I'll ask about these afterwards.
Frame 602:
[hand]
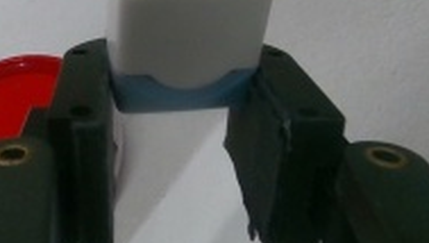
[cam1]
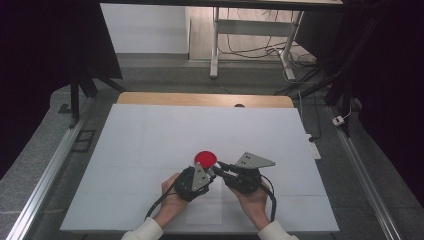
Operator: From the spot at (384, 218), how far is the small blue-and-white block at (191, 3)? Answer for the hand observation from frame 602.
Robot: It comes to 49mm.
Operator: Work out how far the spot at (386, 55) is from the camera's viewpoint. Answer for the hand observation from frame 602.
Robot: It's roughly 182mm from the lens.
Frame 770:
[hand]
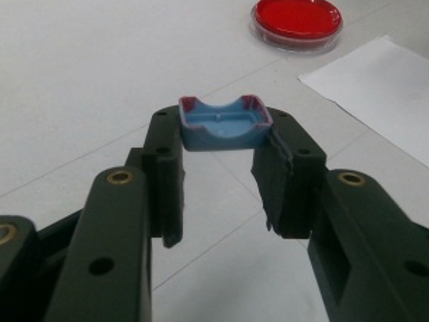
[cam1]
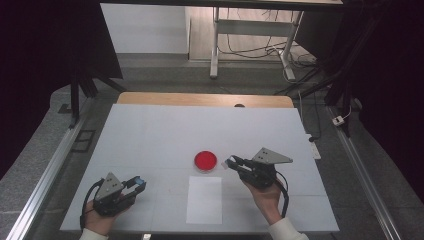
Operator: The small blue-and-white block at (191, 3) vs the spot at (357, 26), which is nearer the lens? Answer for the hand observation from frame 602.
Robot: Should be the small blue-and-white block at (191, 3).
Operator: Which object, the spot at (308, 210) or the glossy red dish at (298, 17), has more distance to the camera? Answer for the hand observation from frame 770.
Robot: The glossy red dish at (298, 17) is deeper.
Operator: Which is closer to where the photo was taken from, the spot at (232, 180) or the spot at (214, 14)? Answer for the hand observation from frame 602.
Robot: The spot at (214, 14) sits closer.
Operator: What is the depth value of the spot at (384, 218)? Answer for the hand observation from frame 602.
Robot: It's about 69mm away.
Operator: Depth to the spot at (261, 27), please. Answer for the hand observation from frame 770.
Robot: The camera is 263mm from the spot at (261, 27).
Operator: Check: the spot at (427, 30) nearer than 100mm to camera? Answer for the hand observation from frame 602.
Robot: No
